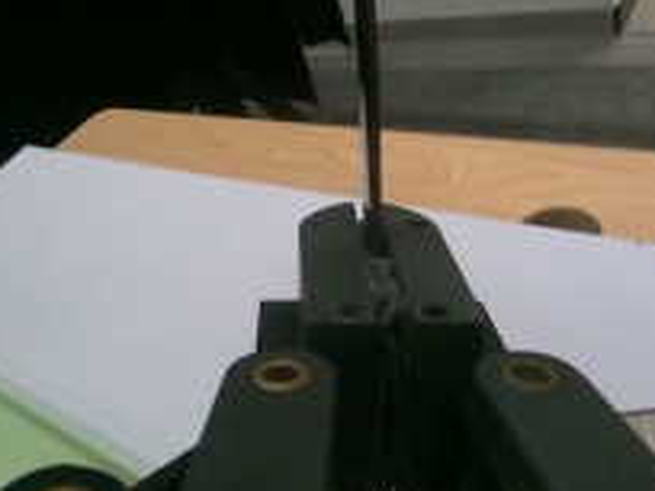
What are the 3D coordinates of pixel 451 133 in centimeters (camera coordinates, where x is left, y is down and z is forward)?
(-28.9, -26.5, 164.5)

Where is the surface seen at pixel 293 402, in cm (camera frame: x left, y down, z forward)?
(0.3, 1.5, 6.7)

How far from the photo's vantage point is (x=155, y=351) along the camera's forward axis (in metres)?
0.428

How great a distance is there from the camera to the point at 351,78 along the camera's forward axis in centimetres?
199.6

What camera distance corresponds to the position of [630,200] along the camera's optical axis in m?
0.424

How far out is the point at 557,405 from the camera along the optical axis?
0.224 ft

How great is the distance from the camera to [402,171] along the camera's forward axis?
518mm

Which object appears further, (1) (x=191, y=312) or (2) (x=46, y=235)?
(2) (x=46, y=235)

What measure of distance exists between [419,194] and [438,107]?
1.298 m

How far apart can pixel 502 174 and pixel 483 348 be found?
0.413 meters

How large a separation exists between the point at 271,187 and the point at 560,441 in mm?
464

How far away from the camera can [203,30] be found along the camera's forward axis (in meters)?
1.586

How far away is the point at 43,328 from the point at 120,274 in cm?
6.4

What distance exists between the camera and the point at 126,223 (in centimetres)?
54.7

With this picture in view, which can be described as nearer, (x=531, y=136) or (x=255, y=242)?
(x=255, y=242)

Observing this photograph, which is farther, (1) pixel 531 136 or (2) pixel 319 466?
(1) pixel 531 136

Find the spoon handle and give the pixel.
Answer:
(364, 65)

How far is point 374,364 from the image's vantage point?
0.266 ft
